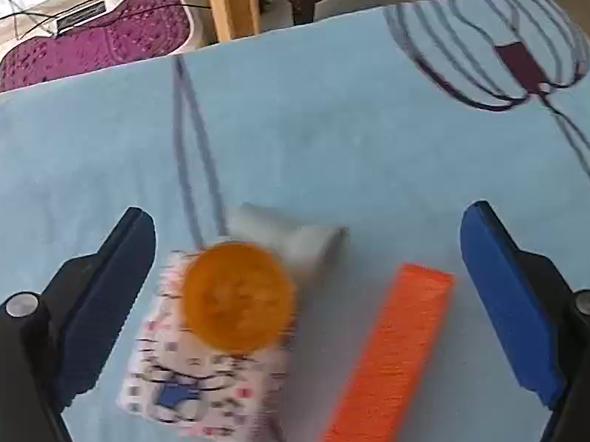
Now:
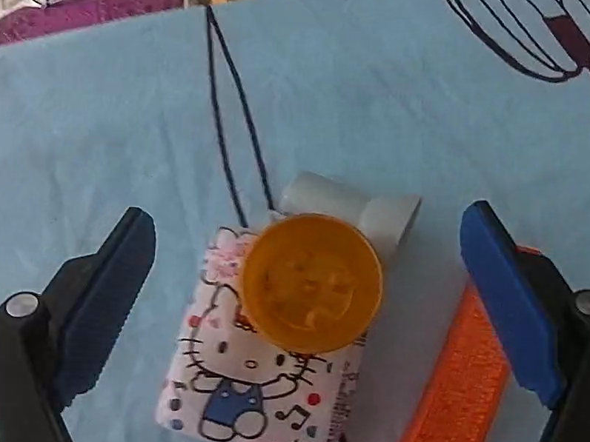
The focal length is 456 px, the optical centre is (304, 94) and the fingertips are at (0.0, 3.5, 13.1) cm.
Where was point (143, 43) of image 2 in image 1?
[121, 90]
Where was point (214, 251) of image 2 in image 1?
[170, 269]
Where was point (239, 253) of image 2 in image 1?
[184, 272]
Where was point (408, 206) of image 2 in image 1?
[327, 234]
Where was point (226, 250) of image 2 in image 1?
[179, 268]
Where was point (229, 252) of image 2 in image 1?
[181, 270]
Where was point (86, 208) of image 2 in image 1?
[74, 233]
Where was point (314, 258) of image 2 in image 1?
[245, 277]
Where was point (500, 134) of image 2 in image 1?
[436, 163]
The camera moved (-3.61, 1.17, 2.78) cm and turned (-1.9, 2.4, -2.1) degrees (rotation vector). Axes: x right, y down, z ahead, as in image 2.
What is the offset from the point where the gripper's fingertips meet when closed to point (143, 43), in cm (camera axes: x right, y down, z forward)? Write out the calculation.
Same point in image 1: (121, 90)
Lens distortion: too large to triangulate
Depth ≈ 22.5 cm
Right of the camera ≈ -8.3 cm
Down from the camera ≈ -2.7 cm
From the fingertips = (right, down, depth) − fingertips = (-8.3, -2.7, 22.5) − (0.0, 3.5, 13.1) = (-8.3, -6.2, 9.4) cm
If I closed now, would that point be between the fingertips? no
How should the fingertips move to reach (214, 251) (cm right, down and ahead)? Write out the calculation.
Same point in image 1: (170, 269)
Lens distortion: too large to triangulate
Depth ≈ 14.6 cm
Right of the camera ≈ -3.0 cm
Down from the camera ≈ 5.3 cm
From the fingertips = (right, down, depth) − fingertips = (-3.0, 5.3, 14.6) − (0.0, 3.5, 13.1) = (-3.0, 1.8, 1.5) cm
If I closed now, would that point be between the fingertips? no
